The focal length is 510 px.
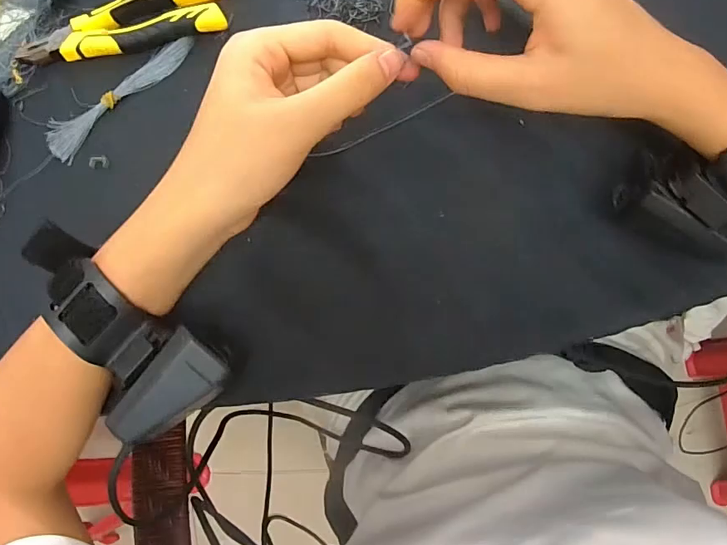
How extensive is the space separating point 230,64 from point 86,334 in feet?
0.431

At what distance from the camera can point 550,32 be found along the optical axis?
163 millimetres

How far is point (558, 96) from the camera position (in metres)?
0.176

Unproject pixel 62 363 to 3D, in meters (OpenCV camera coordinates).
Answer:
(-0.139, 0.047, 0.205)

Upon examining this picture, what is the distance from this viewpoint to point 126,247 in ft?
0.650

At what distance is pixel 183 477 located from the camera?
319 millimetres

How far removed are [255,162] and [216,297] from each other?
93mm

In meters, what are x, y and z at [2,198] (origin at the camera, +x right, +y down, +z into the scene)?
(-0.256, -0.043, 0.292)

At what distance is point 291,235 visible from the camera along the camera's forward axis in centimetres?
25.7

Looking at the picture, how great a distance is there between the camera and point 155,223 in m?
0.197

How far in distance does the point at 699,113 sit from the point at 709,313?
76.2 cm

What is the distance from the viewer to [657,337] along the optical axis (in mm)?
435

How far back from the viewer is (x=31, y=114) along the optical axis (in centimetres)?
30.5

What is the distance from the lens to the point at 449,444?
1.157 ft

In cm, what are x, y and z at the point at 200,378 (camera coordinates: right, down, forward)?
(-7.1, 4.8, 21.4)

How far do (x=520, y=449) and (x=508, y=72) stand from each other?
25.7 centimetres
